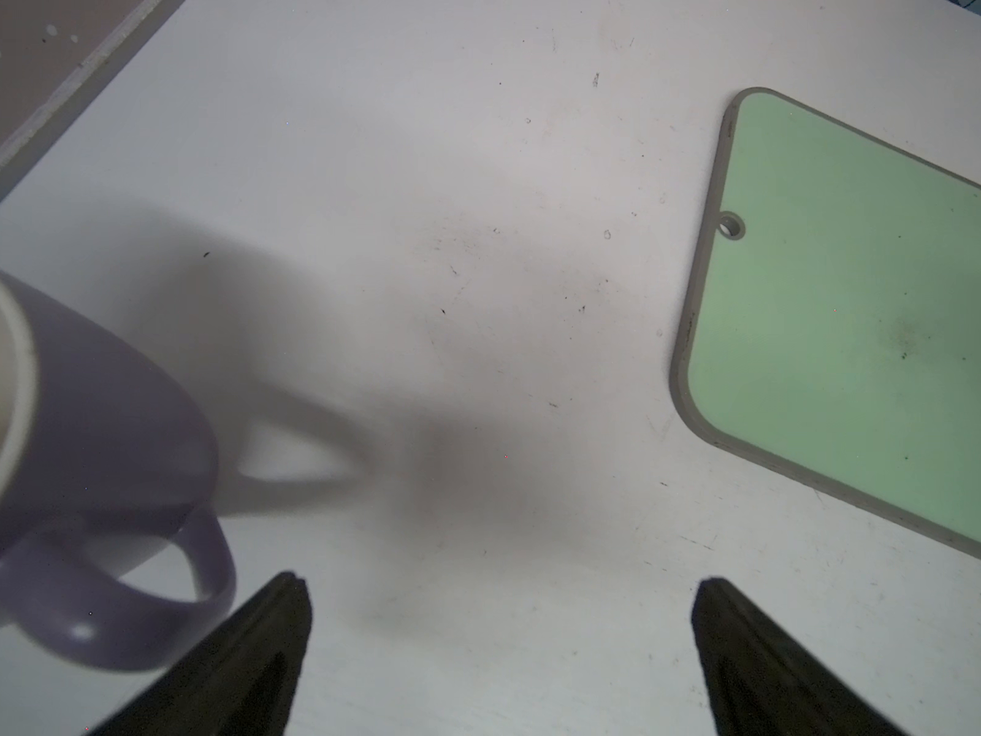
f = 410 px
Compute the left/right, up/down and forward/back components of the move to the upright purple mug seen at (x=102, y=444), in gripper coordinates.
Left: 96 mm / up: 28 mm / forward: 16 mm.
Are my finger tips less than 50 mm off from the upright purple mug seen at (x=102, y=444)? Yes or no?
No.
